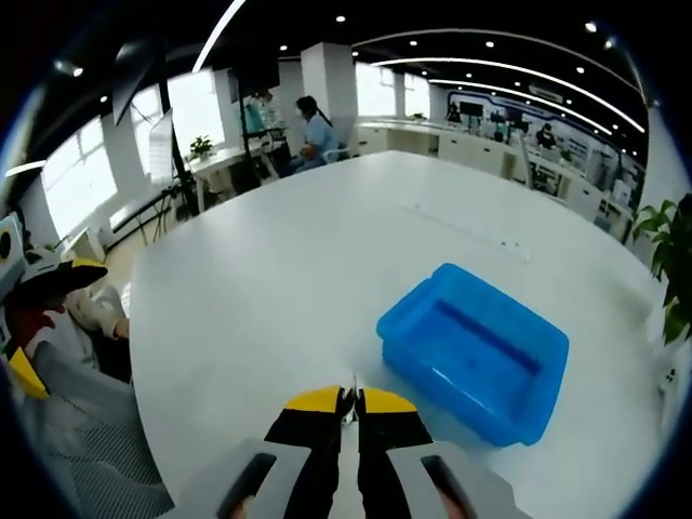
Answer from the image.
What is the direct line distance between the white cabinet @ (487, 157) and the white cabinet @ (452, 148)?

40.6 cm.

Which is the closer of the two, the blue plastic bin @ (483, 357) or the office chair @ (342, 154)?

The blue plastic bin.

